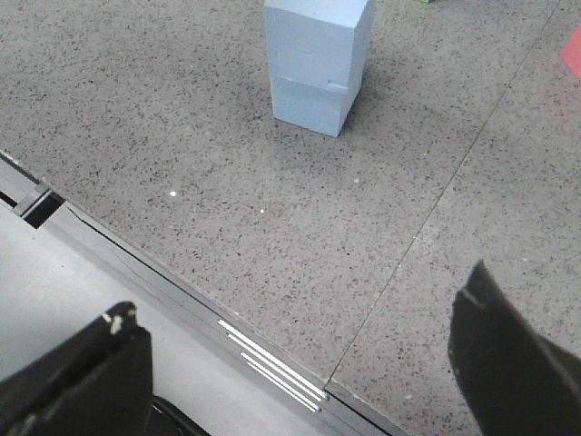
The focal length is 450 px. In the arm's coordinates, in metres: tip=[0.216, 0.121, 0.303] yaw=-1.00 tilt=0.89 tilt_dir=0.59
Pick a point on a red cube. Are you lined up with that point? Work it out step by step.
Red cube: pixel (572, 54)
Spot straight below the gripper: (306, 413)
Offset right in the picture ≈ 0.247 m
Offset up in the picture ≈ 0.289 m
Picture right, in the arm's axes = (cos(yaw), sin(yaw)) = (cos(-1.00), sin(-1.00)) = (0.540, -0.841)
Picture up, in the arm's axes = (-sin(yaw), cos(yaw)) = (0.841, 0.540)
Move = offset right · picture right + offset up · picture up = 0.247 · (0.540, -0.841) + 0.289 · (0.841, 0.540) = (0.376, -0.052) m
New position = tip + move = (0.216, 0.121) + (0.376, -0.052) = (0.592, 0.069) m
Distance to move = √(0.376² + (-0.052)²) = 0.380 m
Lined up (within 0.02 m)? 0.380 ≥ 0.02, so no
